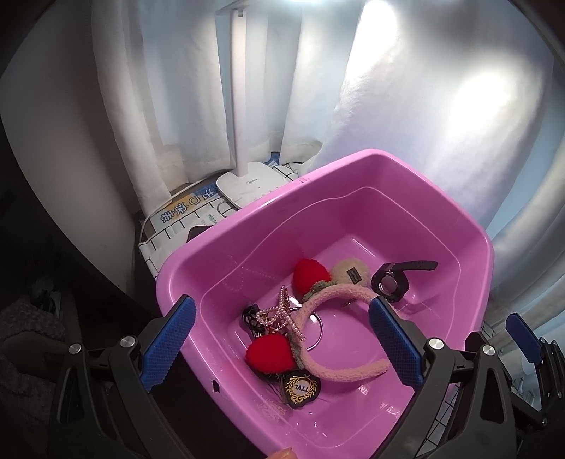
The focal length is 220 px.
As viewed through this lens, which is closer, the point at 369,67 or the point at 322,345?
the point at 369,67

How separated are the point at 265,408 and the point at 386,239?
330 millimetres

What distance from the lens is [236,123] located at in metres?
0.38

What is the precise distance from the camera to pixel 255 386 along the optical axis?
6.80 inches

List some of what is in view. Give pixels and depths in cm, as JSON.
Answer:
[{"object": "black watch", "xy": [390, 284], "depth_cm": 32.9}, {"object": "pink plastic tub", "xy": [353, 165], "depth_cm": 27.1}, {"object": "fuzzy pink headband", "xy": [339, 291], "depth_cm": 29.9}]

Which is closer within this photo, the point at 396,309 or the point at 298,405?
the point at 298,405

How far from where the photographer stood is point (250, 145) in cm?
48.0

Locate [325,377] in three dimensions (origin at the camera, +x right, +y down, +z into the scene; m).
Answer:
(0.056, 0.182, 0.233)

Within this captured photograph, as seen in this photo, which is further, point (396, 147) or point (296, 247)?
point (396, 147)

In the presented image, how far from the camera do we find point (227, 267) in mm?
220

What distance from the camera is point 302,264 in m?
0.34

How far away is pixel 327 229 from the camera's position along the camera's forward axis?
0.34m

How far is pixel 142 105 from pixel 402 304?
61.5 cm

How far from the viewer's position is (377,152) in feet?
0.95

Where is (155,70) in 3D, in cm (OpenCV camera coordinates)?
(-23.7, -30.8, 26.2)

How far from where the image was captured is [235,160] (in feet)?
1.49

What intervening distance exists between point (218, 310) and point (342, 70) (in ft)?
1.58

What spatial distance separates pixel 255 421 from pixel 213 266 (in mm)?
143
